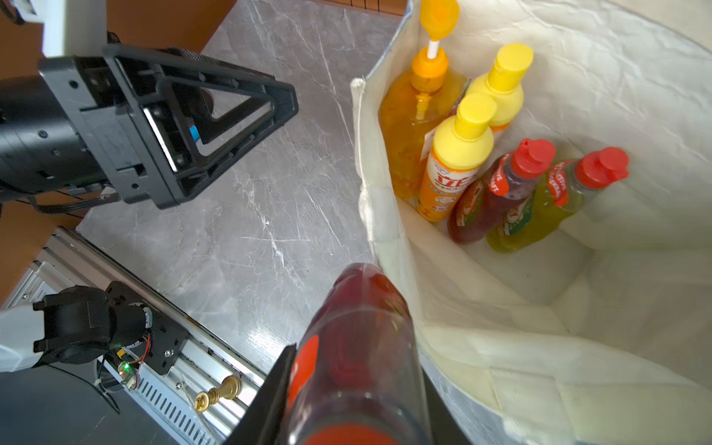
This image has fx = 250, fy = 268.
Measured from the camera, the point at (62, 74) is 11 cm away.
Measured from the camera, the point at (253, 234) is 47 cm away.
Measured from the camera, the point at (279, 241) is 46 cm away.
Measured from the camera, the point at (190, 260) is 48 cm away.
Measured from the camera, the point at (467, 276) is 38 cm away.
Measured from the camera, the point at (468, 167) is 24 cm away.
